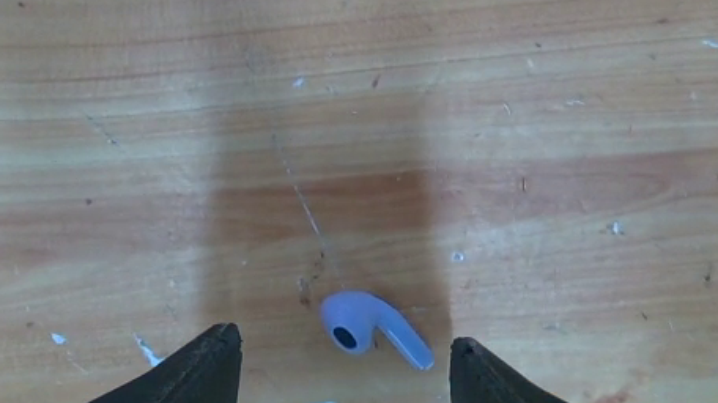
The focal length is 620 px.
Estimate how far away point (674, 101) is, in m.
0.142
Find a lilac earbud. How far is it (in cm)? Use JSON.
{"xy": [353, 314], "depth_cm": 15.3}
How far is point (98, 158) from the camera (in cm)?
14.4
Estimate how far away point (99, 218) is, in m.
0.149
